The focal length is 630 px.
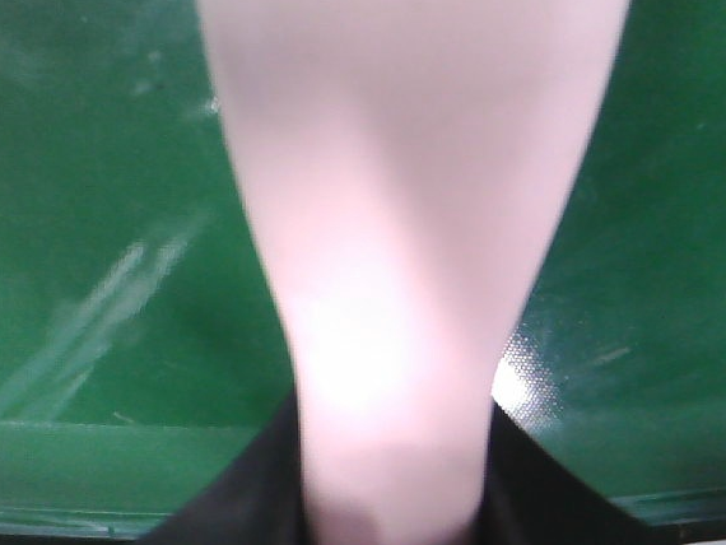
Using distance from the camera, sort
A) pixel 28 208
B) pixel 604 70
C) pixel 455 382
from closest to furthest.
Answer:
pixel 455 382 → pixel 604 70 → pixel 28 208

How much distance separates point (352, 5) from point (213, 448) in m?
0.141

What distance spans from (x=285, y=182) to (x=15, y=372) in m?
0.116

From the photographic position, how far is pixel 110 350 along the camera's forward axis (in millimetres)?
164

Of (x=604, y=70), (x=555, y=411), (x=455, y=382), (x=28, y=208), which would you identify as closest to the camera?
(x=455, y=382)

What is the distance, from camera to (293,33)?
8.1cm

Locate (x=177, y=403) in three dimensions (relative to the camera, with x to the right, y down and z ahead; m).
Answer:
(-0.050, 0.035, 0.172)

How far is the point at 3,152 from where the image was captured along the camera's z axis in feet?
0.453

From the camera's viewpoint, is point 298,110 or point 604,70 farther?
point 604,70

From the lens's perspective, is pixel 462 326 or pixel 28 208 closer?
pixel 462 326

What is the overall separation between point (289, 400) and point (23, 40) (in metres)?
0.088

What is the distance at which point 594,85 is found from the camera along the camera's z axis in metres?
0.122

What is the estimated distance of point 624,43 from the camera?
4.78 inches

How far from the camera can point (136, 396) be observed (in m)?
0.172

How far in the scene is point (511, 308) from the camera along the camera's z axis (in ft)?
0.304

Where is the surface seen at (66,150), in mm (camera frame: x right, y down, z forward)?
(-63, -26, 137)

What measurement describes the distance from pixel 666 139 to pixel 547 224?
0.032 metres

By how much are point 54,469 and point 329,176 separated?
149 millimetres

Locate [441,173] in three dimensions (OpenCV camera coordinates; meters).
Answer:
(0.010, -0.012, 0.078)

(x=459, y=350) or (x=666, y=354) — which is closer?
(x=459, y=350)

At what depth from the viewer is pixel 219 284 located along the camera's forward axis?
0.502 ft

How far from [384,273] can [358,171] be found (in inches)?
0.51

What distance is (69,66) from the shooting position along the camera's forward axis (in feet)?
0.420
